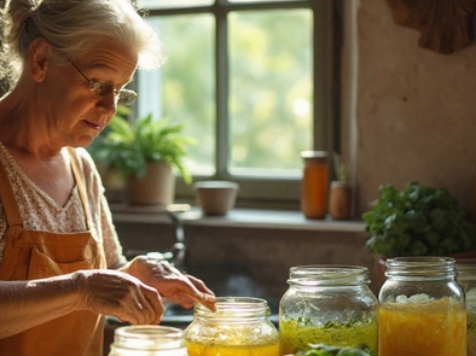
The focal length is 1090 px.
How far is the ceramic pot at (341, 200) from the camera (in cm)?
347.1
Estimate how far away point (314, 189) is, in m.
3.57
